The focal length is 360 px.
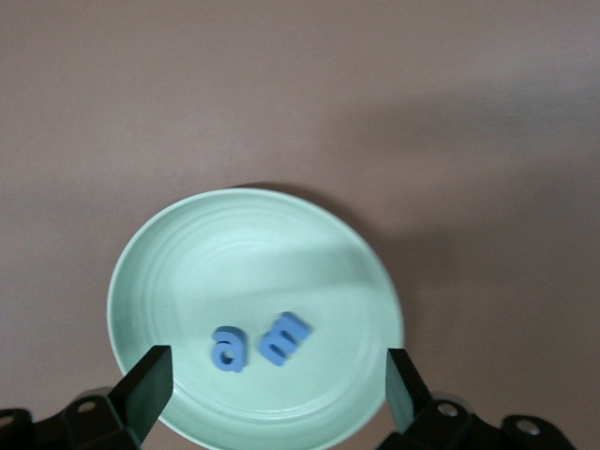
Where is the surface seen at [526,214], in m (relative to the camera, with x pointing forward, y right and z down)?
(0.232, 0.144, -0.010)

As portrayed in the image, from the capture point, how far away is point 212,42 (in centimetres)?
22.7

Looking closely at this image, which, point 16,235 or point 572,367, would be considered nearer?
point 572,367

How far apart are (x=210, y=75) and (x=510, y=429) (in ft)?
0.768

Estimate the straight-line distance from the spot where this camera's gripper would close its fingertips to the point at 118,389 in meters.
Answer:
0.070

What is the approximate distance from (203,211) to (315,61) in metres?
0.118

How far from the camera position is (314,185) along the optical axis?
24.1 centimetres

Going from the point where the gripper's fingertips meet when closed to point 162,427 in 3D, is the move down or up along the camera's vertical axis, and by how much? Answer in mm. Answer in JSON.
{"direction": "down", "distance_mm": 104}

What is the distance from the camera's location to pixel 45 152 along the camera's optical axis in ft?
0.839

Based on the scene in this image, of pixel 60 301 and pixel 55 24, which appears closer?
pixel 55 24

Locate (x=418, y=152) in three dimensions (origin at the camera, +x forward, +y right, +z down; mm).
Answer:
(230, 73, -49)

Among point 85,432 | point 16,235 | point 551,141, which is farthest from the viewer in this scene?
point 16,235

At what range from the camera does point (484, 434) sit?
0.101 m

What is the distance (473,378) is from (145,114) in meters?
0.295

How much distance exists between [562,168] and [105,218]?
1.011 feet

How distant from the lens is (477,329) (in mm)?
253

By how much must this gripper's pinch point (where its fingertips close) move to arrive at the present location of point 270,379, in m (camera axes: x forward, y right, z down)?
(0.108, -0.014, 0.051)

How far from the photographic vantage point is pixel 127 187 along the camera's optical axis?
0.838 feet

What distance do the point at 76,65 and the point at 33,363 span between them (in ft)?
0.788

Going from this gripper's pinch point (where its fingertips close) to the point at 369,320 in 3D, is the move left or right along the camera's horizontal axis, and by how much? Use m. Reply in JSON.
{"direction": "right", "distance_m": 0.056}

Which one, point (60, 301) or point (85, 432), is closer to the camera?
point (85, 432)

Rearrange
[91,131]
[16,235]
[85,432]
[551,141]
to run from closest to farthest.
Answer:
1. [85,432]
2. [551,141]
3. [91,131]
4. [16,235]

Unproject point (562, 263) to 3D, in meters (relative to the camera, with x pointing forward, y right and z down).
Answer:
(0.237, 0.171, 0.023)

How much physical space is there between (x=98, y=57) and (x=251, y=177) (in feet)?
0.417

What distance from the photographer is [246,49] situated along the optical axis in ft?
0.742

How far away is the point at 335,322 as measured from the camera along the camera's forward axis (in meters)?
0.257

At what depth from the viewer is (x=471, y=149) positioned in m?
0.226
